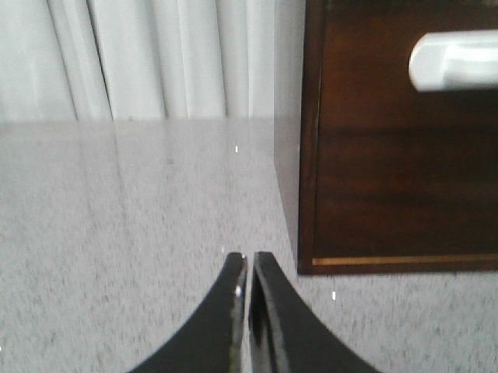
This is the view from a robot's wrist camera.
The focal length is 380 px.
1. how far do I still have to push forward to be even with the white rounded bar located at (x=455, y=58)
Estimated 5.8 inches.
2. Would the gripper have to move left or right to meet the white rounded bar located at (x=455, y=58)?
Right, judging by the image.
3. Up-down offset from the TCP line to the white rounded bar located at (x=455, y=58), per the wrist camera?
2.1 inches up.
